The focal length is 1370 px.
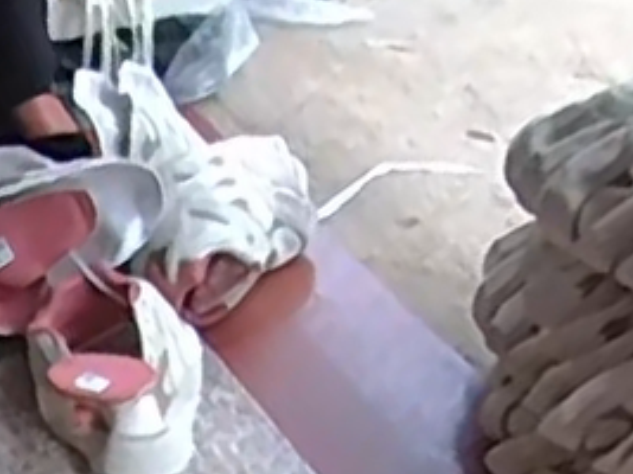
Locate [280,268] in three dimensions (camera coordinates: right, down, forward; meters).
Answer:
(-0.041, 0.036, 1.544)

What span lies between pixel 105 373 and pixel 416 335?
0.351 m

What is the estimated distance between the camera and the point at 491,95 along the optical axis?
2.054m

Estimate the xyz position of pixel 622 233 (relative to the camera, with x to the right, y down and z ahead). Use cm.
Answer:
(23.4, -0.2, 113.8)

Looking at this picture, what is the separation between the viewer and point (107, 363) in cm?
124.1

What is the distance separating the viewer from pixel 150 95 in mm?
1502

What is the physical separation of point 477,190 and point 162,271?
20.71 inches

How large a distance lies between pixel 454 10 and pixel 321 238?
0.958 meters

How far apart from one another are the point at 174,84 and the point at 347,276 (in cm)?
47.9

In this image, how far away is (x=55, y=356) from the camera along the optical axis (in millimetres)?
1269

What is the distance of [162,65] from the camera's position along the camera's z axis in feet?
5.913

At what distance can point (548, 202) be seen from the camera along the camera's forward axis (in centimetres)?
119.9

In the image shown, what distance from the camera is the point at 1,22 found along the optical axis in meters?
1.513

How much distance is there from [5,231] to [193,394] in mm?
250

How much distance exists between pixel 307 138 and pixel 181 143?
0.434 meters

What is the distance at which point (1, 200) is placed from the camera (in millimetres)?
1332

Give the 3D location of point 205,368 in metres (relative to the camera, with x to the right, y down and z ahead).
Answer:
(-0.108, 0.128, 1.336)

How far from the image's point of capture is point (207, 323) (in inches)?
57.33
